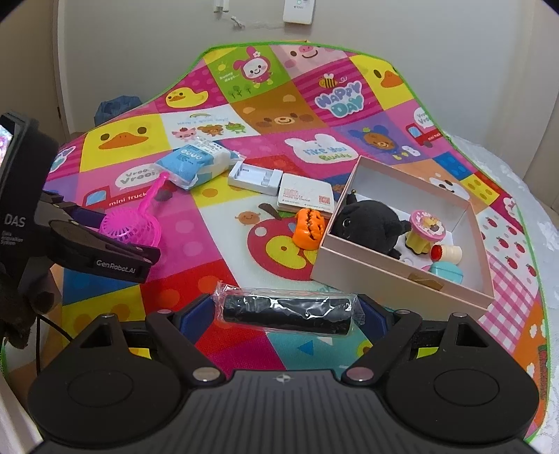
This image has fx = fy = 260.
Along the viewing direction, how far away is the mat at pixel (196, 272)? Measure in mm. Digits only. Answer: 260
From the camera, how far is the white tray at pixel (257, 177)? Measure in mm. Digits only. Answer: 396
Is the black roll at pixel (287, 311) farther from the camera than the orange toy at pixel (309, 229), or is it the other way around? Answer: orange toy
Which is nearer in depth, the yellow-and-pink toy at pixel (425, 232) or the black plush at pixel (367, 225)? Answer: black plush
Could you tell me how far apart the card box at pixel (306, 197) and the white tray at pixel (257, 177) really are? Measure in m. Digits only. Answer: 0.087
